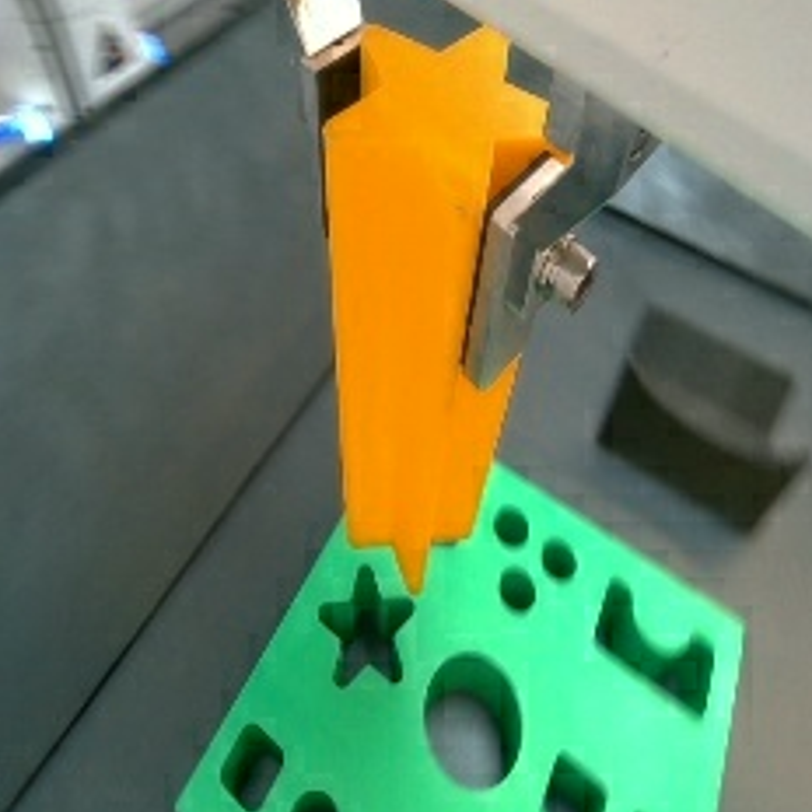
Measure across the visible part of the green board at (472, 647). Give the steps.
True size ≈ 27.0 cm
Edge pixels: (267, 647), (740, 647)
Size in the image = 740 - 267 = 473 px
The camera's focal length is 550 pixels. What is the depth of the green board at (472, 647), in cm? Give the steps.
Distance from the camera = focal length × true size / size in the image = 550 × 27.0 / 473 = 31.4 cm
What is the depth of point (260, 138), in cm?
44.1
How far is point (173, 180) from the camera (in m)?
0.395
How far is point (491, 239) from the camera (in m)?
0.120
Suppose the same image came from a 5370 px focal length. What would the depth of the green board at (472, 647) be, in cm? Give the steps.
Distance from the camera = focal length × true size / size in the image = 5370 × 27.0 / 473 = 306.5 cm
